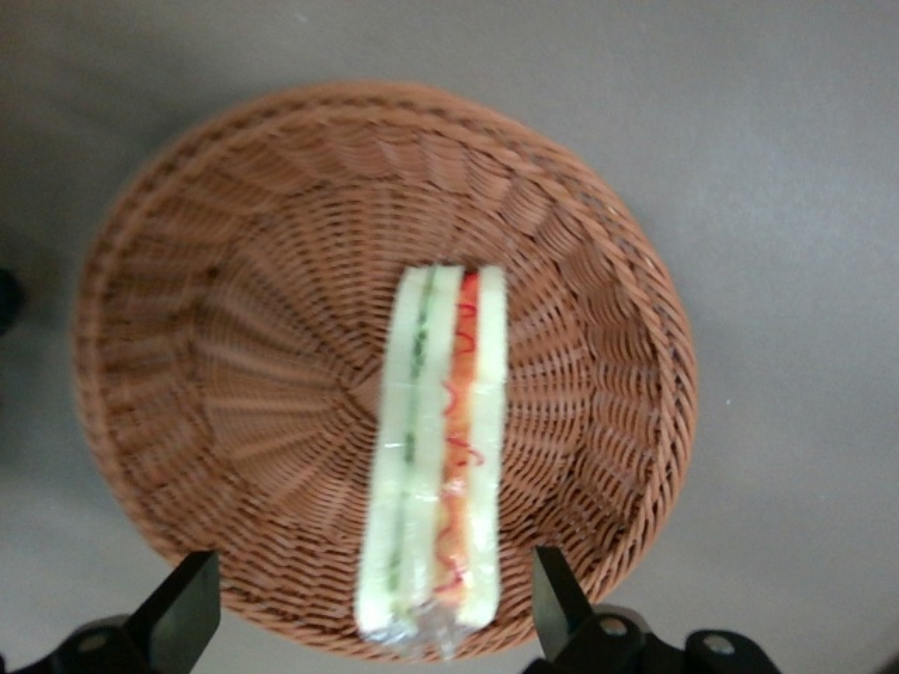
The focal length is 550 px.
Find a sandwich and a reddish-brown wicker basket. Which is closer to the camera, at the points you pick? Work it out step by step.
Sandwich: at (434, 448), depth ≈ 21.3 cm
Reddish-brown wicker basket: at (238, 308), depth ≈ 28.4 cm
Comparison: 21.3 < 28.4
Answer: sandwich
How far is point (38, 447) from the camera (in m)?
0.343
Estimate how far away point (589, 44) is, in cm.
24.2
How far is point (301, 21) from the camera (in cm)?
25.0
